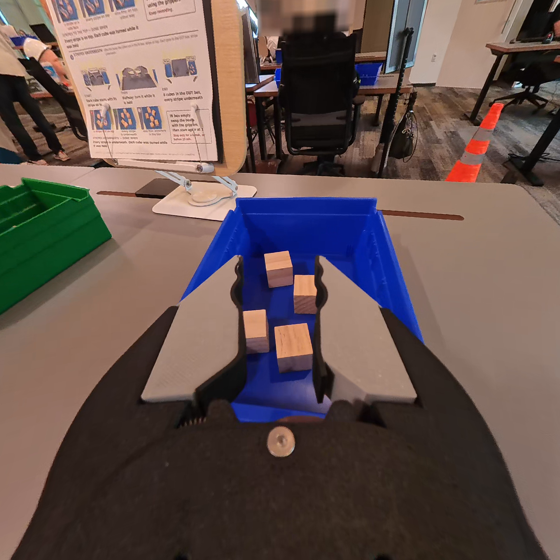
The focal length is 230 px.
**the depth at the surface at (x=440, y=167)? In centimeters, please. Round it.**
237 centimeters

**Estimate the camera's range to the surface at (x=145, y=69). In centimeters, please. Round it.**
37 centimeters

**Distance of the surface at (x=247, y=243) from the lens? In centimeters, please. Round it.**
40 centimeters

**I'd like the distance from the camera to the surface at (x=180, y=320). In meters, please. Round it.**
0.09 meters

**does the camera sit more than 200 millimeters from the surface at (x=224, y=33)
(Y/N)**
Y

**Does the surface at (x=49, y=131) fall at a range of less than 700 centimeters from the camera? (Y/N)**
Y

